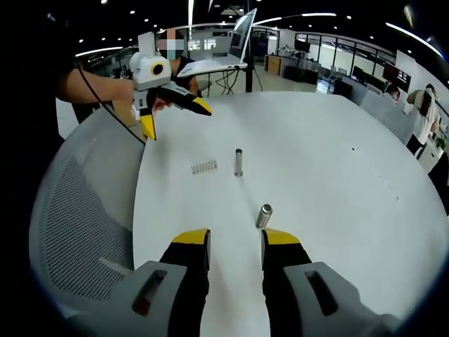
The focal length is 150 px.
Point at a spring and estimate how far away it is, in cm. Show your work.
Location: (209, 165)
Opposite edges: (192, 170), (216, 164)
Apparent span = √((216 − 192)² + (170 − 164)²) = 25 px
Physical span ≈ 5.1 cm
Distance = focal length × physical span ÷ apparent span = 150 × 5.1 ÷ 25 = 30.6 cm
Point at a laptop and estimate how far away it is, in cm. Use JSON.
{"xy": [233, 61], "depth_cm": 51.2}
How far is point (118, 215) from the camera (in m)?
0.215
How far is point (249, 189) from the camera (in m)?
0.263
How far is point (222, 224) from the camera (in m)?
0.217
